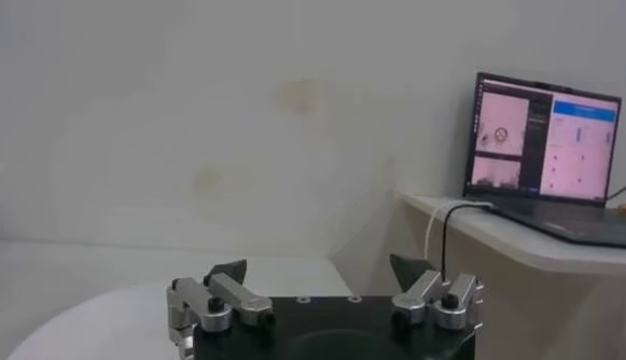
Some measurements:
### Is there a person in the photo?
No, there is no person in the photo.

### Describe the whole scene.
A robot gripper with black and silver parts reaches in from the bottom, facing a pale wall with a couple of faint brownish stains. There are white surfaces on the left, one with a rounded edge. On the right, an open computer with its screen lit sits on a white shelf with cables nearby.

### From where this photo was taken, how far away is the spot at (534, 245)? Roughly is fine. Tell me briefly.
Depth: 45 cm.

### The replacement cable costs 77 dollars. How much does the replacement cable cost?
The replacement cable costs 77 dollars.

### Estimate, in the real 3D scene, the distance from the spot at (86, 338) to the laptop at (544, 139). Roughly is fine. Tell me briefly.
About 86 cm apart.

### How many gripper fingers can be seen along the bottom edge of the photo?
Two gripper fingers can be seen.

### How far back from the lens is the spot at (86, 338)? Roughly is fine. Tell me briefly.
Depth: 37 cm.

